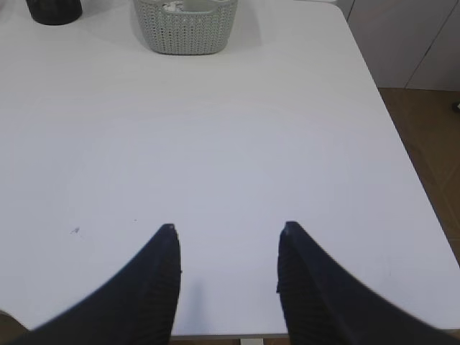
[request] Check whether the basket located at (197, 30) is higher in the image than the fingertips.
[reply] yes
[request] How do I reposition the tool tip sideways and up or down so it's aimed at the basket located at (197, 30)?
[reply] 3.5 cm left, 3.1 cm up
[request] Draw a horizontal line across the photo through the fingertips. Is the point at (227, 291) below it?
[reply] yes
